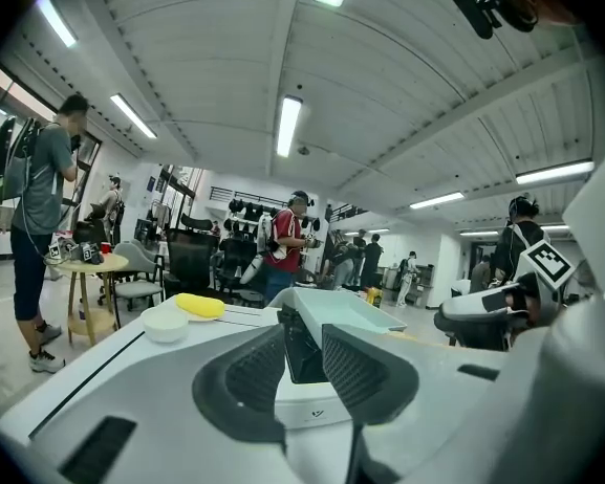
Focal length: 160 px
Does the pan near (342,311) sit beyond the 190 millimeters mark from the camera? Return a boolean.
True

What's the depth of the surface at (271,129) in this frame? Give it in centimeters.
198.4 centimeters

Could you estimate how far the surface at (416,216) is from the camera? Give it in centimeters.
397.5 centimeters

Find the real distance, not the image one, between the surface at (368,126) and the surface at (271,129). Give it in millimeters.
1346 millimeters

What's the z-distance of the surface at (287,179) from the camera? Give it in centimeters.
377.5 centimeters

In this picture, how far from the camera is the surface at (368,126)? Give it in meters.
1.810 meters

